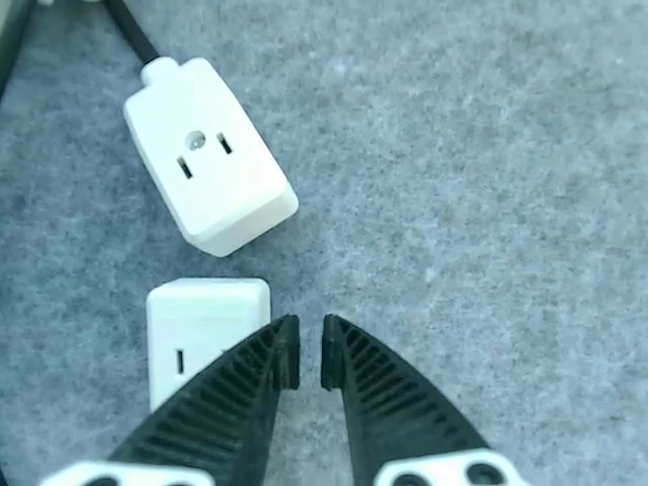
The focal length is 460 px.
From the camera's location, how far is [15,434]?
142 millimetres

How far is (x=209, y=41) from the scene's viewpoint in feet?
0.486

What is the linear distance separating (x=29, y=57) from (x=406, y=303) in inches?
5.74

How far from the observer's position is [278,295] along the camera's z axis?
0.470ft

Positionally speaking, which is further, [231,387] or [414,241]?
[414,241]

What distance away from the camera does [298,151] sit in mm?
146

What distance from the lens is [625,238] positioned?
0.144 meters

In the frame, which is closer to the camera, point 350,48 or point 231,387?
point 231,387

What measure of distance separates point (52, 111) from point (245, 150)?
0.243 ft

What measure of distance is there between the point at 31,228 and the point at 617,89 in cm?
19.1

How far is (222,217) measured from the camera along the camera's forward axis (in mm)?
120

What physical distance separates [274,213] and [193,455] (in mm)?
67

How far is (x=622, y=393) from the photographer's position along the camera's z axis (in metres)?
0.141

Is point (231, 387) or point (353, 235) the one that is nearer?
point (231, 387)

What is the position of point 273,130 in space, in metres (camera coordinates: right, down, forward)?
(-0.020, -0.036, 0.146)

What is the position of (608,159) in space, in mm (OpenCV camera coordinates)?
(86, -27, 145)

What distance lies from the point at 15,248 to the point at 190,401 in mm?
97

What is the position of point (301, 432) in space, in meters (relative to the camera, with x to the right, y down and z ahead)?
(-0.011, 0.058, 0.141)

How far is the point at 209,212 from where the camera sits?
12.0 centimetres

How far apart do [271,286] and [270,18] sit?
86 mm

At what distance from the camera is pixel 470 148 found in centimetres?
14.5
